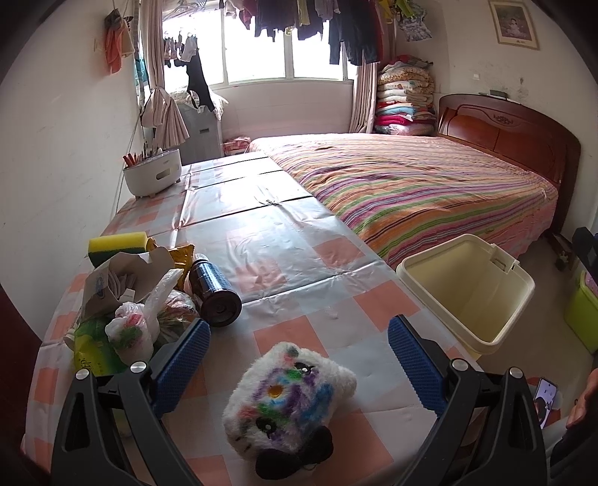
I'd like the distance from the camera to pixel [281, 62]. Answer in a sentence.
That's 202.5cm.
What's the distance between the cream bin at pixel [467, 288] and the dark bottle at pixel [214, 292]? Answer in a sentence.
I'd say 41.9cm.
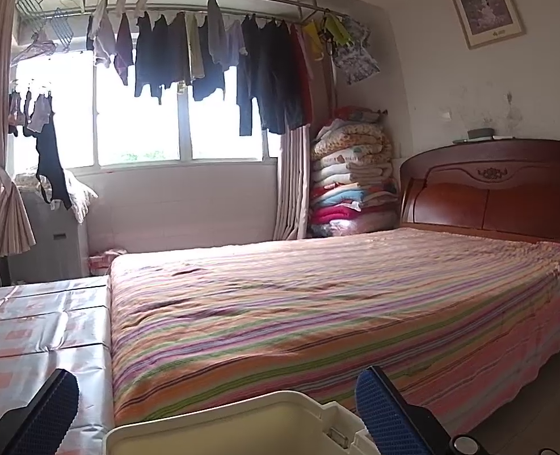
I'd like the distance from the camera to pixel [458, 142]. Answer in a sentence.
That's 214.2cm.
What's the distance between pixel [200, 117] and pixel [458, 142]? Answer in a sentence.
I'd say 212.2cm.
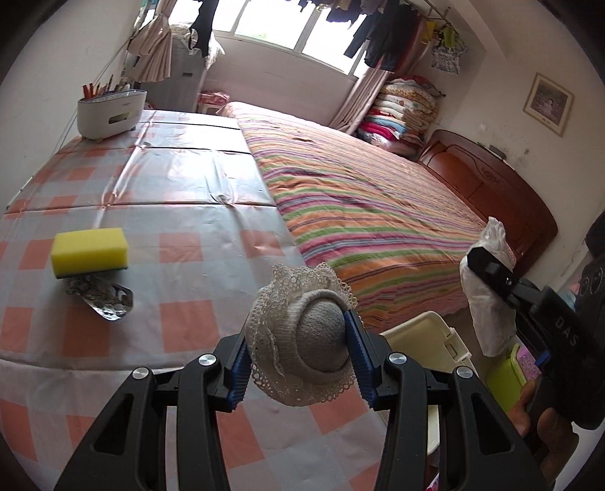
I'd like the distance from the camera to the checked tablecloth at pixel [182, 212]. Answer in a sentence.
That's 30.8cm.
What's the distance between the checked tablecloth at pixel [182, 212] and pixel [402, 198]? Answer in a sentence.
I'd say 70.4cm.
